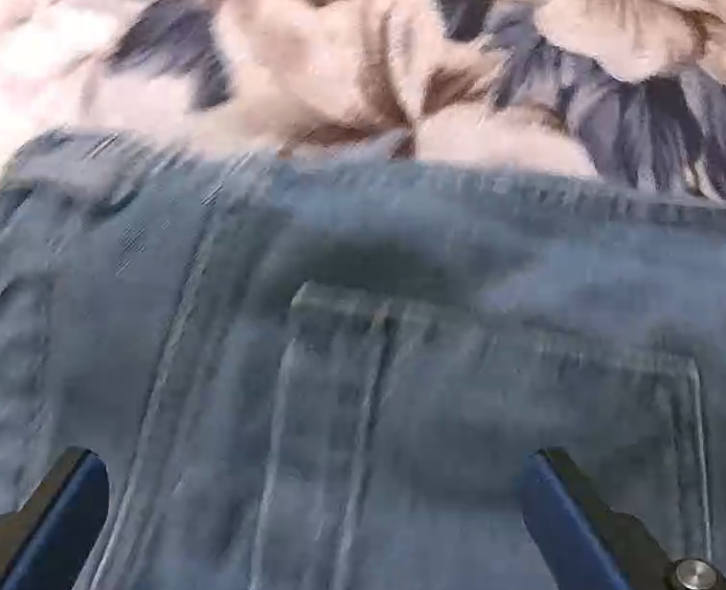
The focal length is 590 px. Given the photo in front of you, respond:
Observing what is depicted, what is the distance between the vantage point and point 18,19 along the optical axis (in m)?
0.205

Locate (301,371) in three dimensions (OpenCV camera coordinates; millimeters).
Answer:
(-17, 21, 160)

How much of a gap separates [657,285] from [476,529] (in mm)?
85

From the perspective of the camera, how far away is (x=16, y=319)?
0.161 metres

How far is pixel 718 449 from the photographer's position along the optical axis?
0.139 m

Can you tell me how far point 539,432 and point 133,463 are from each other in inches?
4.52

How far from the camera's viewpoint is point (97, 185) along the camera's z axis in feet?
0.530

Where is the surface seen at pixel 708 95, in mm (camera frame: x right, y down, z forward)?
(121, -68, 168)

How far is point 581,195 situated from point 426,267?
0.174 feet

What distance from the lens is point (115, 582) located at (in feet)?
0.492

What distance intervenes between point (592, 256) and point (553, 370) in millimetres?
35

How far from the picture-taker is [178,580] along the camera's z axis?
0.150 metres

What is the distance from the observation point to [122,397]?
0.516 ft

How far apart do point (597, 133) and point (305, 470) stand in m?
0.136

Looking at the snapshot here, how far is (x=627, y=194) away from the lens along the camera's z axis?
0.165 m

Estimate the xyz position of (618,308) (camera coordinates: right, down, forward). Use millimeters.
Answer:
(72, 4, 153)

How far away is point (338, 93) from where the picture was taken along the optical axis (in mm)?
184

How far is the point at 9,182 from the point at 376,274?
0.403 ft
